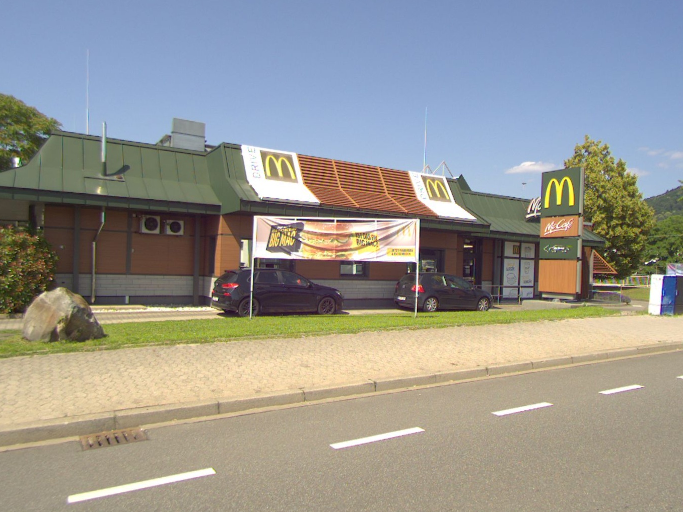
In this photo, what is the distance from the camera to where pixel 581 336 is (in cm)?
985

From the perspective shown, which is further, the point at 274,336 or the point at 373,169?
the point at 373,169

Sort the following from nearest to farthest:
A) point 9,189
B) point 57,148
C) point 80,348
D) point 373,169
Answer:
point 80,348 → point 9,189 → point 57,148 → point 373,169

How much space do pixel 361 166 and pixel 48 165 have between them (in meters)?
10.6

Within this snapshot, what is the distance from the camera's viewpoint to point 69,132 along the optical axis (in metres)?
15.8

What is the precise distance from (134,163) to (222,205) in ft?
11.1

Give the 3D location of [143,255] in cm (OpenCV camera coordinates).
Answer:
(-676, -1, 1681)

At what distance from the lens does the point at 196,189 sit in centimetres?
1660

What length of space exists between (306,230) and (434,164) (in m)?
15.1

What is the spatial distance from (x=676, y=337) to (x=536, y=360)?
14.7ft

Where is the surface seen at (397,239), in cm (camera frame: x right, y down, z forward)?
(136, -37, 1205)

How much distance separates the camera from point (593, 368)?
748 cm

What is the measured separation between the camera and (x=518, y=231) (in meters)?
24.3

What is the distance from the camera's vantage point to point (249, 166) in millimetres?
16388

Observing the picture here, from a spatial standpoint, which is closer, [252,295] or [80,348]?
[80,348]

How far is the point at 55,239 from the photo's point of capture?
1543 cm

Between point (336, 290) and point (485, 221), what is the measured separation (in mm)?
7471

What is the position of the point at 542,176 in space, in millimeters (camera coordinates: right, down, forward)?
(7241, -2747, 18050)

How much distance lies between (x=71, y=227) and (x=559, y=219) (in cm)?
1611

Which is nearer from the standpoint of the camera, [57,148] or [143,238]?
[57,148]

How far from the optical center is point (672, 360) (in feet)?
27.0

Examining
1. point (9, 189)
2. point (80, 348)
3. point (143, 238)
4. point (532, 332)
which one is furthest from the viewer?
point (143, 238)

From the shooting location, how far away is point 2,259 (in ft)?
43.5
